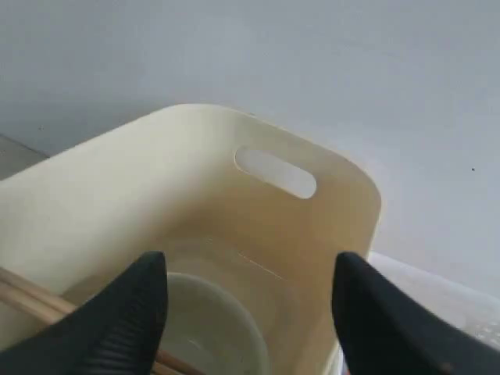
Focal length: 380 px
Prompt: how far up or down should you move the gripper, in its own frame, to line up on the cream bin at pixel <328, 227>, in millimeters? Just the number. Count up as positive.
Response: -73

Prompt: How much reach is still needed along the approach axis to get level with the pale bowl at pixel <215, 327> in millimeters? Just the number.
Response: 114

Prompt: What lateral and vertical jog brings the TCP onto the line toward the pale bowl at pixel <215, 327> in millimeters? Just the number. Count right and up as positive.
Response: -23, -122

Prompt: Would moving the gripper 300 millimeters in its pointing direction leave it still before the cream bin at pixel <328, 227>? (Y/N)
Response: N

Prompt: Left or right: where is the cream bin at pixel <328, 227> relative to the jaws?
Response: right

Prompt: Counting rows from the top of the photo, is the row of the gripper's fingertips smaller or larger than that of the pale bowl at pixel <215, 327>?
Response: smaller

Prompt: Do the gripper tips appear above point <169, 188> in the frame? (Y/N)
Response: N

